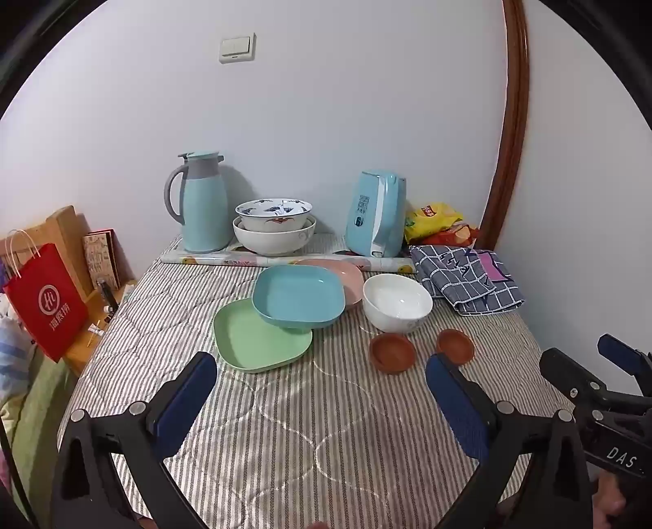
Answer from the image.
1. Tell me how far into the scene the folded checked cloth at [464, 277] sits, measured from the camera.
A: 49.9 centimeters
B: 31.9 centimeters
A: 49.9 centimeters
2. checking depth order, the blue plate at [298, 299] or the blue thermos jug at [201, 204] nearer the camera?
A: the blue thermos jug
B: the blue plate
B: the blue plate
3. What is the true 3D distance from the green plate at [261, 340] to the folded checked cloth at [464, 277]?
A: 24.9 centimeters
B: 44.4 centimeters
B: 44.4 centimeters
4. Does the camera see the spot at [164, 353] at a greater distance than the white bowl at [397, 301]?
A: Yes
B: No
B: No
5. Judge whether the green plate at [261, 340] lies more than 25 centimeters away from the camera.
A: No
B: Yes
B: Yes
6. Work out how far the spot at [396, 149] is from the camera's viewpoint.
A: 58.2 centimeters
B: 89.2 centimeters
A: 58.2 centimeters
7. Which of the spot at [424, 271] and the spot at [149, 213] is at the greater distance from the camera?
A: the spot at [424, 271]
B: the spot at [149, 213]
B: the spot at [149, 213]
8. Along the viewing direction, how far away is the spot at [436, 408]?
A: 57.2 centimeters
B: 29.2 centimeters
B: 29.2 centimeters
